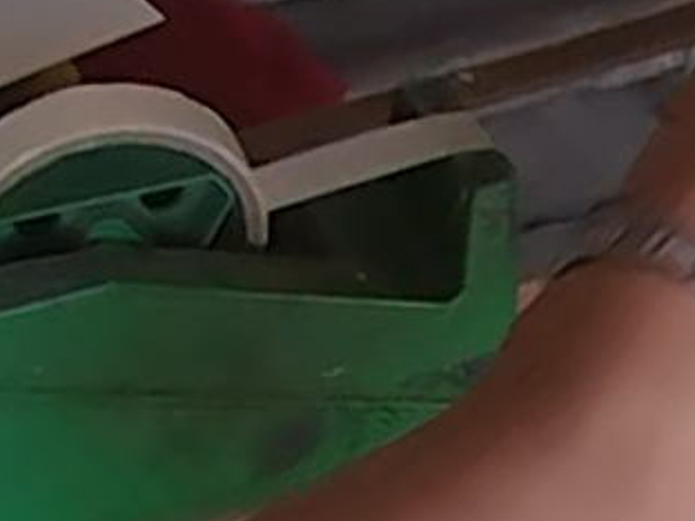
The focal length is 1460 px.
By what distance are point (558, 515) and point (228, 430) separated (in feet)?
0.501

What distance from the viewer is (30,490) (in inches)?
15.01

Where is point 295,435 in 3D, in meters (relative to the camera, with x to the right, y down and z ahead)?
(-0.014, 0.048, 0.403)

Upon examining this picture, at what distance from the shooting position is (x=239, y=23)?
71.3 cm

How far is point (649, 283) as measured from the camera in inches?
11.29

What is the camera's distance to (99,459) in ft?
1.258

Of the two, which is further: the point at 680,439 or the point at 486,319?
the point at 486,319

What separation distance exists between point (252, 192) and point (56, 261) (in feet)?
0.182

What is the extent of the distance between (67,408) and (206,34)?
365 millimetres

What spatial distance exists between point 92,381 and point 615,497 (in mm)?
155

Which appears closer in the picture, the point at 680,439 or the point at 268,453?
the point at 680,439

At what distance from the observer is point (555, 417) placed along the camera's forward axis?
0.882 feet

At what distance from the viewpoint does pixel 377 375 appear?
0.401 metres

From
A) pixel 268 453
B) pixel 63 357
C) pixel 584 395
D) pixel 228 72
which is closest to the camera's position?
pixel 584 395

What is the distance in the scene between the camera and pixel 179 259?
379 mm

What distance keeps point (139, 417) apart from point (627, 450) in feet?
0.511

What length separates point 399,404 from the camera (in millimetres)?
410

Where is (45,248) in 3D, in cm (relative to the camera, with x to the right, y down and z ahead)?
(-7.7, -0.3, 36.7)

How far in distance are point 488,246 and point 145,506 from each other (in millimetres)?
118

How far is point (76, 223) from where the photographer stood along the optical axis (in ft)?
1.209

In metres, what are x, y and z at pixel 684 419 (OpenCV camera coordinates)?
(0.062, 0.029, 0.273)

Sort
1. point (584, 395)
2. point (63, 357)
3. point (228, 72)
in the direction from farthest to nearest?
point (228, 72) > point (63, 357) > point (584, 395)

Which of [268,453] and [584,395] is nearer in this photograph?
[584,395]
